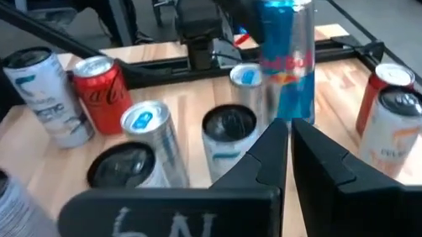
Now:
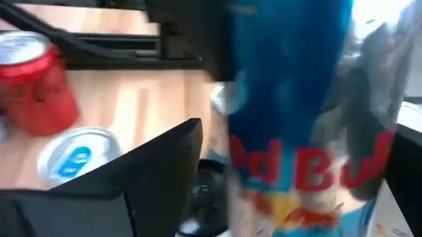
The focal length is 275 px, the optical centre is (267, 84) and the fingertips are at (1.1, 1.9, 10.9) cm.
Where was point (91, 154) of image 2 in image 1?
[152, 115]
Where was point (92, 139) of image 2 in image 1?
[152, 107]
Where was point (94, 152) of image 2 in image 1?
[154, 114]
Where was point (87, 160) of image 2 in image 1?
[150, 119]
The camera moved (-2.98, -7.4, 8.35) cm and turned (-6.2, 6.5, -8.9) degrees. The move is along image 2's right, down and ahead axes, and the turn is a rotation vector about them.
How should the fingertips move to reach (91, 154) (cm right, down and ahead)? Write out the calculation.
Same point in image 1: (152, 115)
Lens distortion: small
Corrected for the turn = (152, 115) rotated by (6.2, -6.5, 8.9) degrees = (113, 64)
Shift in y = 64 - 154 = -90 px
Pixels from centre = 64 - 84 = -20 px
Depth = (focal length * move down - pixels from centre * move ahead) / shift = (275 * (-7.4) - (-20) * 8.35) / (-90) = (-2035 - (-167)) / (-90) = -1868 / (-90) = 20.8 cm
Right of the camera: about -13.5 cm
Down from the camera: about 5.3 cm
From the fingertips = (right, down, depth) - fingertips = (-13.5, 5.3, 20.8) - (1.1, 1.9, 10.9) = (-14.6, 3.4, 9.9) cm
Would closing now pinch that exact spot? no
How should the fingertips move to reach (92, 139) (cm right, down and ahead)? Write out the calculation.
Same point in image 1: (152, 107)
Lens distortion: small
Corrected for the turn = (152, 107) rotated by (6.2, -6.5, 8.9) degrees = (113, 56)
Shift in y = 56 - 139 = -83 px
Pixels from centre = 56 - 84 = -28 px
Depth = (focal length * move down - pixels from centre * move ahead) / shift = (275 * (-7.4) - (-28) * 8.35) / (-83) = (-2035 - (-233.8)) / (-83) = -1801.2 / (-83) = 21.7 cm
Right of the camera: about -14.0 cm
Down from the camera: about 4.4 cm
From the fingertips = (right, down, depth) - fingertips = (-14.0, 4.4, 21.7) - (1.1, 1.9, 10.9) = (-15.1, 2.5, 10.8) cm
Would closing now pinch that exact spot? no
